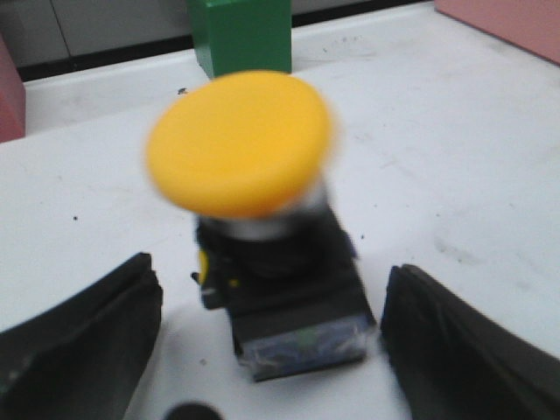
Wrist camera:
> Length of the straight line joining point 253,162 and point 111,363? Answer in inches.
2.1 inches
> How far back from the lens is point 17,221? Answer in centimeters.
17.1 centimeters
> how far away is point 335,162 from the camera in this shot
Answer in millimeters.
196 millimeters
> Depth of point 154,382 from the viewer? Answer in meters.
0.120 meters
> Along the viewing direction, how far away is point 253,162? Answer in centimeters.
7.7 centimeters
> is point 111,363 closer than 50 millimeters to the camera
No
